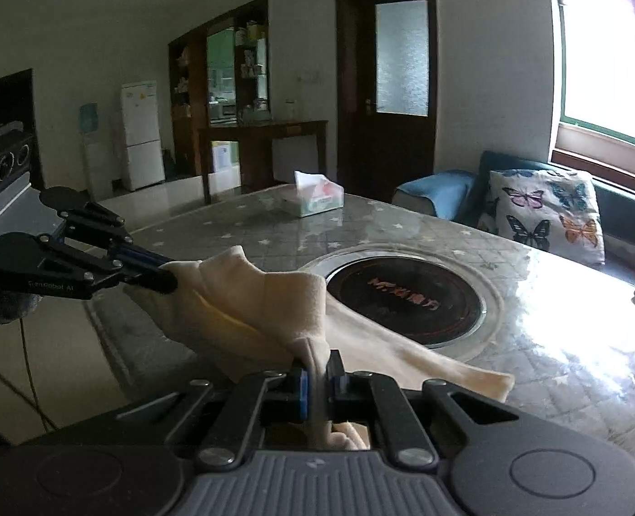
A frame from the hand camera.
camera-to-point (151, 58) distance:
12 ft
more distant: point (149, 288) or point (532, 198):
point (532, 198)
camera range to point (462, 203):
6 ft
